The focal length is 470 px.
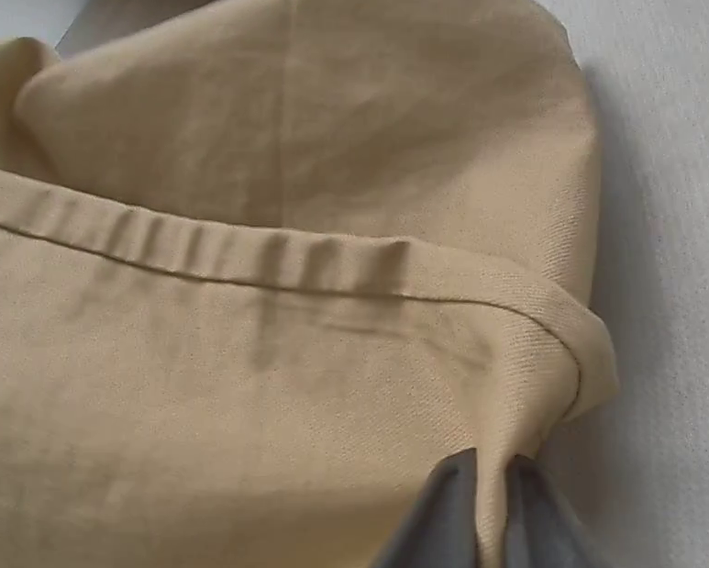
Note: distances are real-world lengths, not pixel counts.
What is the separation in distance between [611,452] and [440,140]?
3.54 inches

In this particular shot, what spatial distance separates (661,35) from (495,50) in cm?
5.4

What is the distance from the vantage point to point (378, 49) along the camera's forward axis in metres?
0.115

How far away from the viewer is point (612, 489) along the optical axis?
0.099m

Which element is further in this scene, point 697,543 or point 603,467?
point 603,467

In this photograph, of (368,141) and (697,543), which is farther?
(368,141)

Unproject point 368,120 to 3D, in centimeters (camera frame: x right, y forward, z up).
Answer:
(0.2, 12.0, 4.2)

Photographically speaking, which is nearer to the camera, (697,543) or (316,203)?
(697,543)

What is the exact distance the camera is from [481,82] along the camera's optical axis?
0.111 metres

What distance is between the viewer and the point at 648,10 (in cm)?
11.1

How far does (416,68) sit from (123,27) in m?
1.303

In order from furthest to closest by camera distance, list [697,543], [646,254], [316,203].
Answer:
[316,203]
[646,254]
[697,543]

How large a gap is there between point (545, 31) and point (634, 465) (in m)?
0.113

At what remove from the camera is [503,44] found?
4.22 inches

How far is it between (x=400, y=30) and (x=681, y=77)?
0.078m

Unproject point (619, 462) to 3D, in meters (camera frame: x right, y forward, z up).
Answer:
(0.060, 0.099, -0.045)

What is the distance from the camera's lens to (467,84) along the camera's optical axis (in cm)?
11.2

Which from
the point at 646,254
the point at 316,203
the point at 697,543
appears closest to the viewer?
the point at 697,543

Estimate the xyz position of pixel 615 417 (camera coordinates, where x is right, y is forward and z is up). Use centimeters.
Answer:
(6.1, 10.3, -3.5)

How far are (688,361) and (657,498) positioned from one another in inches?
1.27

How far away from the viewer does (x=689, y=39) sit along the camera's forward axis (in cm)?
9.6

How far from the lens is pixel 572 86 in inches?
4.15

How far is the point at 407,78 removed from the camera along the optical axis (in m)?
0.115
